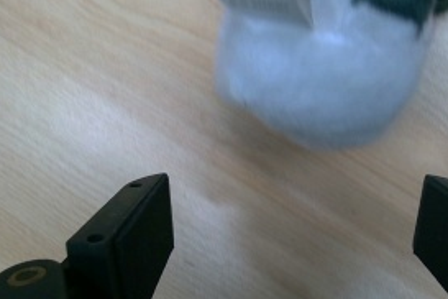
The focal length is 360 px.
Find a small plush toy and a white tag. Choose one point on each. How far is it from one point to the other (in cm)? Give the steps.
Small plush toy: at (320, 74), depth ≈ 7.3 cm
White tag: at (268, 5), depth ≈ 6.5 cm
Difference across the image ≈ 1.5 cm
Depth difference = 7.3 − 6.5 = 0.8 cm
Distance = √(difference across the image² + depth difference²) = √(1.5² + 0.8²) = 1.7 cm
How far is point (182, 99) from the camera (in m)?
0.128
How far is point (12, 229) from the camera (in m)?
0.141
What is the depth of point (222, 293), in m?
0.136
